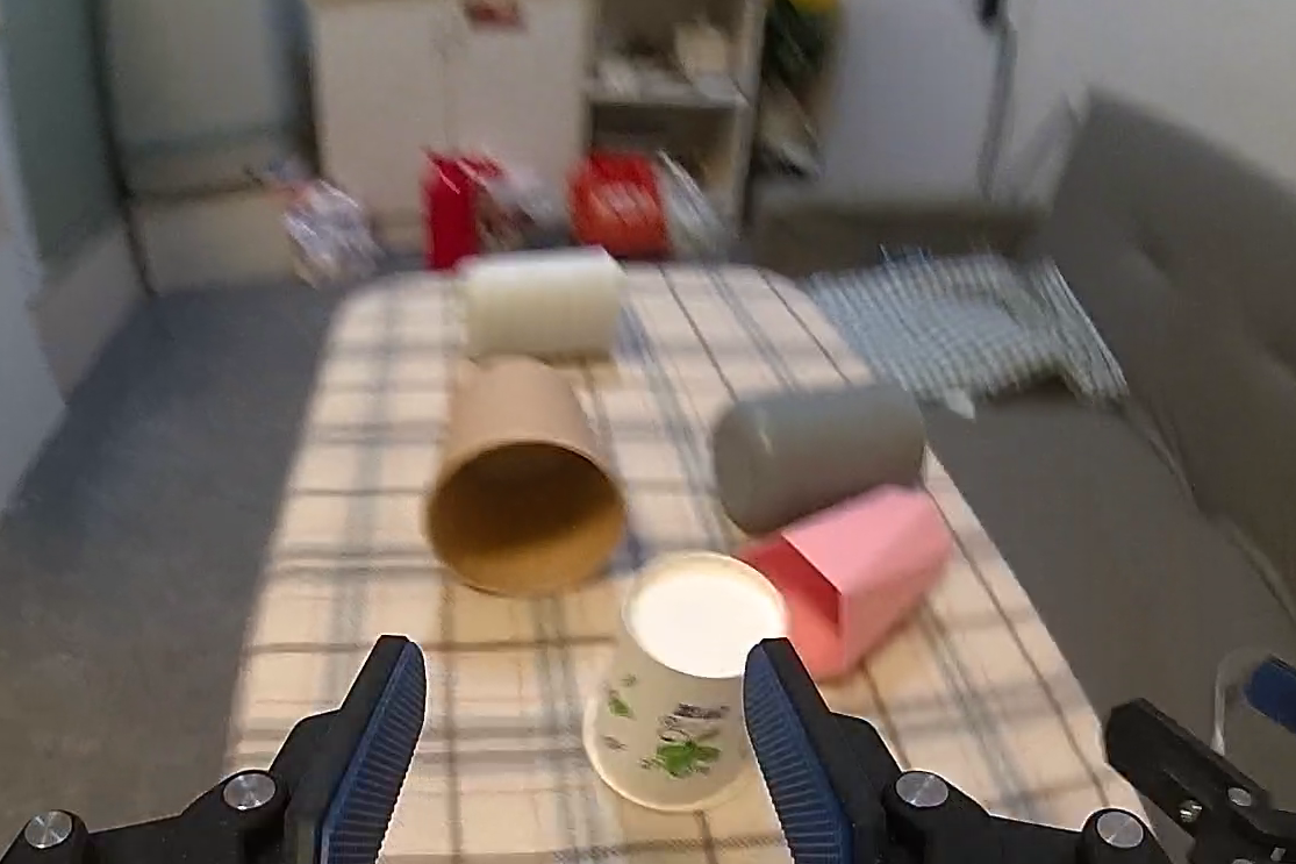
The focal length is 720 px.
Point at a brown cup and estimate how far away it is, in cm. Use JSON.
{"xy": [525, 495], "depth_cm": 38.2}
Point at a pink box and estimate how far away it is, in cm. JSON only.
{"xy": [854, 588], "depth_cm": 26.1}
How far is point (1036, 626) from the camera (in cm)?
31.5
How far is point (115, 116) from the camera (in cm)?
143.1
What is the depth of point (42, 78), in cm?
109.9
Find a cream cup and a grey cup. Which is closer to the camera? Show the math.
Cream cup: pixel (543, 304), depth ≈ 45.1 cm
Grey cup: pixel (814, 455), depth ≈ 33.1 cm
Compare the depths: 33.1 < 45.1
Closer to the camera: grey cup
